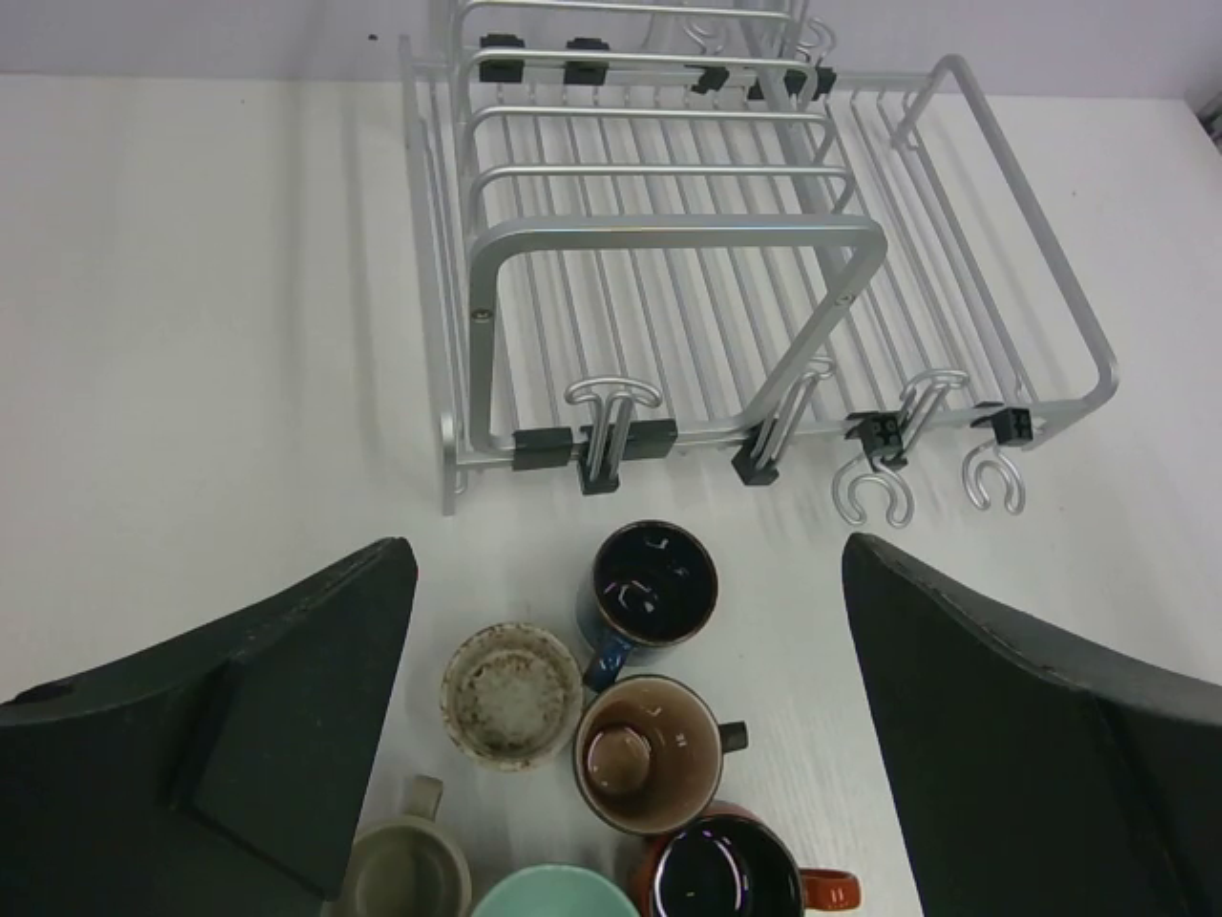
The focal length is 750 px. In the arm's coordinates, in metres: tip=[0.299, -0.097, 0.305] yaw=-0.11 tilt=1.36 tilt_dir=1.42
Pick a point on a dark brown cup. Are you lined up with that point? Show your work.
Dark brown cup: pixel (652, 746)
Going straight down, the gripper lands at: (532, 739)
Offset right in the picture ≈ 0.063 m
Offset up in the picture ≈ -0.003 m
Picture right, in the arm's axes = (cos(yaw), sin(yaw)) = (cos(-0.11), sin(-0.11)) = (0.994, -0.110)
Picture up, in the arm's axes = (-sin(yaw), cos(yaw)) = (0.110, 0.994)
Move = offset right × picture right + offset up × picture up = 0.063 × (0.994, -0.110) + (-0.003) × (0.110, 0.994) = (0.062, -0.010) m
New position = tip + move = (0.299, -0.097) + (0.062, -0.010) = (0.361, -0.107) m
Distance to move = √(0.062² + (-0.010)²) = 0.063 m
Lined up (within 0.02 m)? 0.063 ≥ 0.02, so no
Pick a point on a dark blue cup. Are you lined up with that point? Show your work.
Dark blue cup: pixel (646, 597)
Going straight down, the gripper lands at: (532, 739)
Offset right in the picture ≈ 0.060 m
Offset up in the picture ≈ 0.079 m
Picture right, in the arm's axes = (cos(yaw), sin(yaw)) = (cos(-0.11), sin(-0.11)) = (0.994, -0.110)
Picture up, in the arm's axes = (-sin(yaw), cos(yaw)) = (0.110, 0.994)
Move = offset right × picture right + offset up × picture up = 0.060 × (0.994, -0.110) + 0.079 × (0.110, 0.994) = (0.068, 0.072) m
New position = tip + move = (0.299, -0.097) + (0.068, 0.072) = (0.367, -0.025) m
Distance to move = √(0.068² + 0.072²) = 0.099 m
Lined up (within 0.02 m)? 0.099 ≥ 0.02, so no
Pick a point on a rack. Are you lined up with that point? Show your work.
Rack: pixel (659, 268)
Going straight down, the gripper lands at: (532, 739)
Offset right in the picture ≈ 0.071 m
Offset up in the picture ≈ 0.328 m
Picture right, in the arm's axes = (cos(yaw), sin(yaw)) = (cos(-0.11), sin(-0.11)) = (0.994, -0.110)
Picture up, in the arm's axes = (-sin(yaw), cos(yaw)) = (0.110, 0.994)
Move = offset right × picture right + offset up × picture up = 0.071 × (0.994, -0.110) + 0.328 × (0.110, 0.994) = (0.107, 0.318) m
New position = tip + move = (0.299, -0.097) + (0.107, 0.318) = (0.406, 0.221) m
Distance to move = √(0.107² + 0.318²) = 0.336 m
Lined up (within 0.02 m)? 0.336 ≥ 0.02, so no
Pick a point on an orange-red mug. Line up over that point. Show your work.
Orange-red mug: pixel (722, 868)
Going straight down, the gripper lands at: (532, 739)
Offset right in the picture ≈ 0.095 m
Offset up in the picture ≈ -0.060 m
Picture right, in the arm's axes = (cos(yaw), sin(yaw)) = (cos(-0.11), sin(-0.11)) = (0.994, -0.110)
Picture up, in the arm's axes = (-sin(yaw), cos(yaw)) = (0.110, 0.994)
Move = offset right × picture right + offset up × picture up = 0.095 × (0.994, -0.110) + (-0.060) × (0.110, 0.994) = (0.088, -0.070) m
New position = tip + move = (0.299, -0.097) + (0.088, -0.070) = (0.387, -0.167) m
Distance to move = √(0.088² + (-0.070)²) = 0.112 m
Lined up before the move (within 0.02 m)? 0.112 ≥ 0.02, so no
